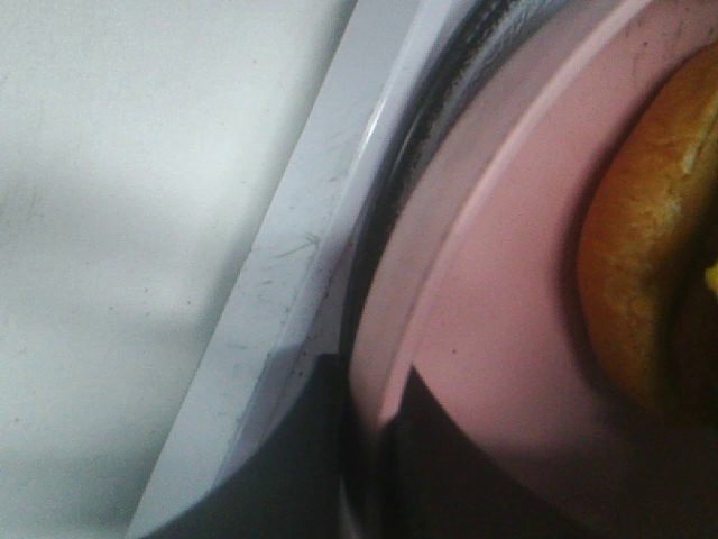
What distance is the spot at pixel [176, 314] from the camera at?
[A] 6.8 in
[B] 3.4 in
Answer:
A
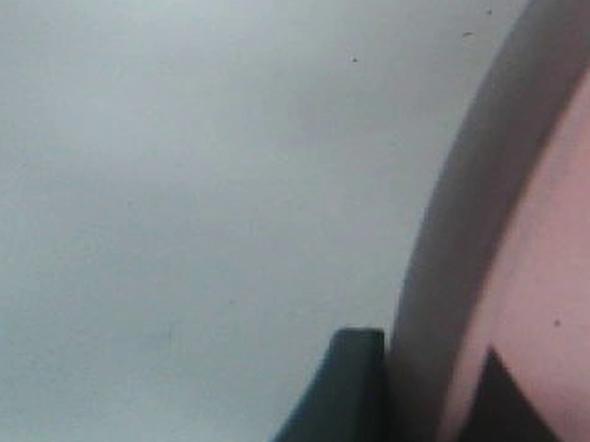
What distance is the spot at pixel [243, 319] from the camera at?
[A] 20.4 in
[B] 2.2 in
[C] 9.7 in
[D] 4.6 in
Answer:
C
